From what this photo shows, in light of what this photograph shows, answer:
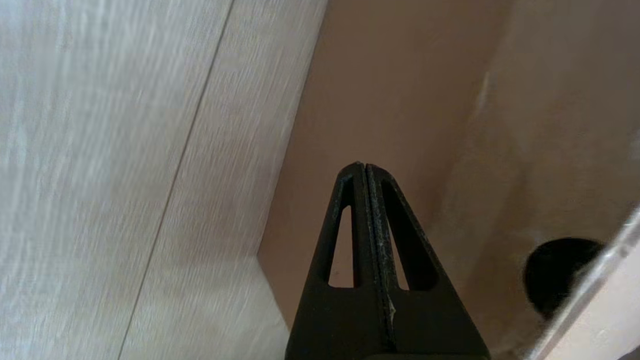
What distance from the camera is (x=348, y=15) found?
0.621 ft

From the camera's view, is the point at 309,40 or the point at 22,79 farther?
the point at 309,40

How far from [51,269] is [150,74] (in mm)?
124

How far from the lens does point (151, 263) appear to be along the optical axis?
0.795ft

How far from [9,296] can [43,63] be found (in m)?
0.134

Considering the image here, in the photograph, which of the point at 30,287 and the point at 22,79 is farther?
the point at 30,287

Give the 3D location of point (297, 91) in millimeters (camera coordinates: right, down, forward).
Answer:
(-13, -52, 221)

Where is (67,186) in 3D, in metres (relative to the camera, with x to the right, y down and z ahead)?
(-0.123, 0.003, 0.185)

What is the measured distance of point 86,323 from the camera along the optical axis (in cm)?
24.5

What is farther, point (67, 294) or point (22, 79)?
point (67, 294)

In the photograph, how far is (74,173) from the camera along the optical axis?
0.599 feet

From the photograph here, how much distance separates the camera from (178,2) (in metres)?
0.162

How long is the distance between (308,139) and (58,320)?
0.621 ft

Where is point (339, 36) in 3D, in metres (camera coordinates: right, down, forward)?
(0.010, -0.075, 0.196)

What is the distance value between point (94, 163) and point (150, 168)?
2.6 centimetres

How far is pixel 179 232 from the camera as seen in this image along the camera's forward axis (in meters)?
0.238

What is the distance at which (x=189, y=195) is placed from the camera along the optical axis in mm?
226

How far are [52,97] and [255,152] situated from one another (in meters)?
0.104

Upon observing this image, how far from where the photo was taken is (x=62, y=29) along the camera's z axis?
14.7 cm

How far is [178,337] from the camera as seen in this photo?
0.305 m

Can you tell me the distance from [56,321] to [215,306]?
107 millimetres
